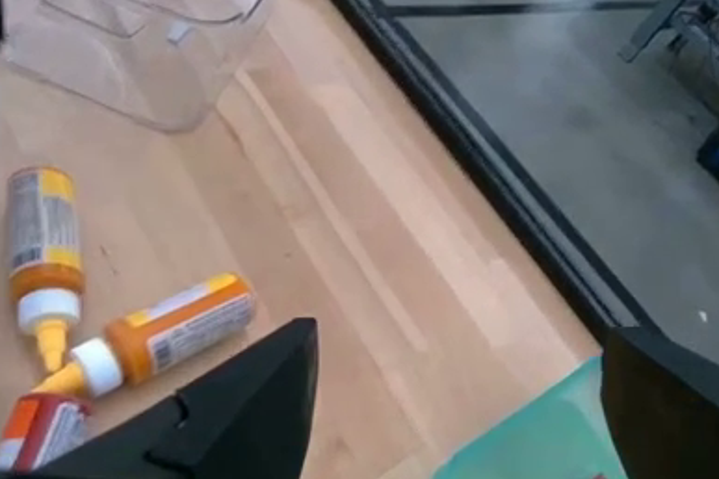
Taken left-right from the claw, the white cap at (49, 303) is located 7.6in left.
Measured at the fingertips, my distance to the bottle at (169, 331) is 9.8in.
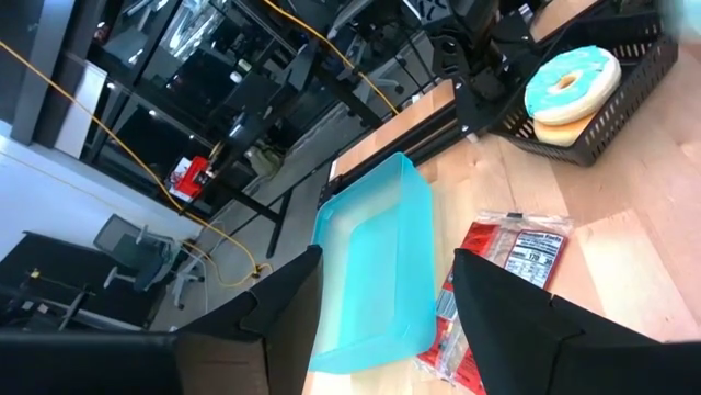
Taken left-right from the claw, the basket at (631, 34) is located 10.4in right.
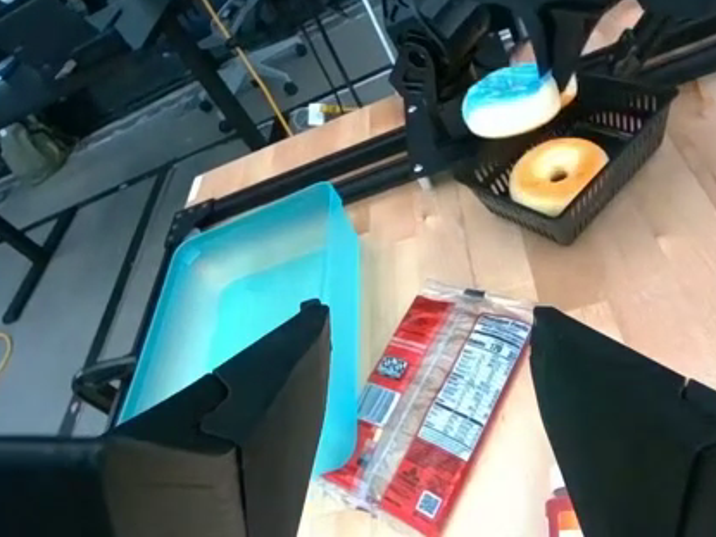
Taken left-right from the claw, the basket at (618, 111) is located 7.9in right.
